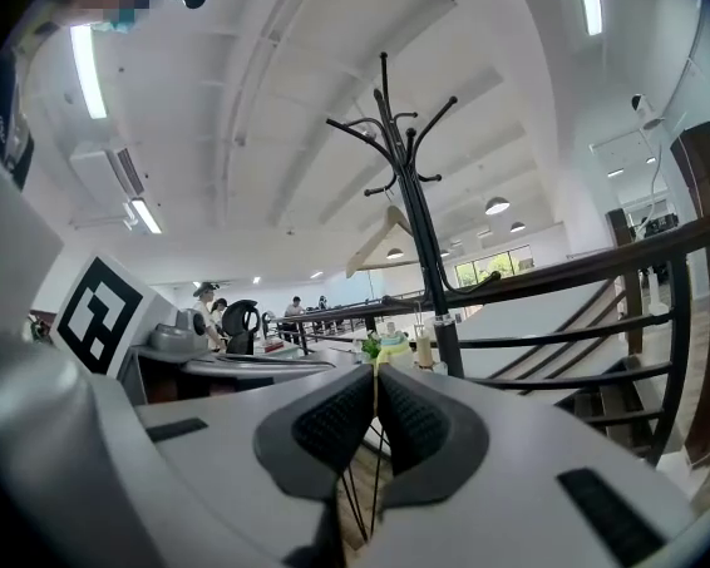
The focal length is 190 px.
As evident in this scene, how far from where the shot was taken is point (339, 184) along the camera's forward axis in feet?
12.450

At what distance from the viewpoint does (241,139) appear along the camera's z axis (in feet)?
7.068

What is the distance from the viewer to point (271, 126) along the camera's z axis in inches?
83.10

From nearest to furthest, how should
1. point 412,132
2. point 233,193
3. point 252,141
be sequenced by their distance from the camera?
point 412,132 < point 252,141 < point 233,193

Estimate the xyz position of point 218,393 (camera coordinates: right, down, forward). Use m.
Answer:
(-0.076, 0.060, 0.087)

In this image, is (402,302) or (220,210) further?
(220,210)

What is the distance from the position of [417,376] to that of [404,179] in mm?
467

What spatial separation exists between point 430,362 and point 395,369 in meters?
0.308

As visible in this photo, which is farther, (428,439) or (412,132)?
(412,132)

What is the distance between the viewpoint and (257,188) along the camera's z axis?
3284 millimetres

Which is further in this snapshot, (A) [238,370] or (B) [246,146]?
(B) [246,146]

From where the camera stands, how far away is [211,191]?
287.6cm

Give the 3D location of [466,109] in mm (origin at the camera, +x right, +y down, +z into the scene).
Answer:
(1755, -2861, 2082)

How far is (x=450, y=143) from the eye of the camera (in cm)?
283.0

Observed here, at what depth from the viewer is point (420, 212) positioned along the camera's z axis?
0.415m

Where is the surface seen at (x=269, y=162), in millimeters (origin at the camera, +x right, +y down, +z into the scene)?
(-1503, -2036, 2771)

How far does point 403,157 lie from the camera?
419mm

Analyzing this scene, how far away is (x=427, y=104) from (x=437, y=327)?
11.559 ft

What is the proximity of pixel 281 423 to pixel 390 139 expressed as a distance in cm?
59.9

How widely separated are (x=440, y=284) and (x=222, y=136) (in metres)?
3.186

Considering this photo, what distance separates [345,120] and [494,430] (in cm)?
315.4

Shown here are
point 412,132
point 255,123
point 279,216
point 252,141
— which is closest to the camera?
point 412,132

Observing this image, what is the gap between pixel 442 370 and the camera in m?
0.342
